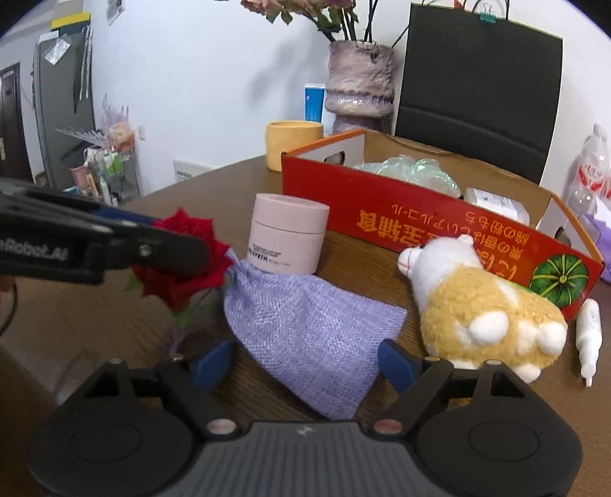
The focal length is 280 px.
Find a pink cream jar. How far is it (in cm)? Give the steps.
Pixel: (289, 226)
Edge pixels: (251, 229), (322, 241)
Apparent span = sqrt((322 - 251)^2 + (241 - 229)^2) = 72 px
True span: about 5.2 cm
Distance from the camera = focal length * true span / apparent span = 280 * 5.2 / 72 = 20.2 cm
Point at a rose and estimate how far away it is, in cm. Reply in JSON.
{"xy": [175, 289], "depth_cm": 13.7}
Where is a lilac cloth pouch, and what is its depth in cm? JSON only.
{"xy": [317, 335], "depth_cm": 16.1}
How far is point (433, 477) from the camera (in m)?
0.038
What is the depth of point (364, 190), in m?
0.239
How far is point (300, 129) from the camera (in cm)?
39.5
